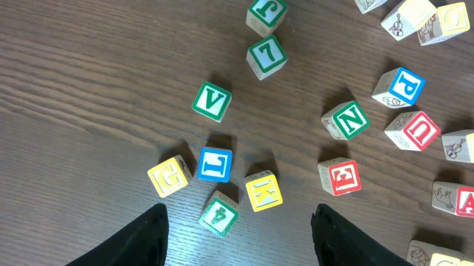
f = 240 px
1. Please work out how wide the yellow block at [262, 187] is. Tell me briefly.
A grasp on the yellow block at [262, 187] requires a jaw opening of about 0.029 metres.
2. Hey, how wide's the blue block at [215, 167]? Tell me briefly.
The real-world width of the blue block at [215, 167] is close to 0.030 metres.
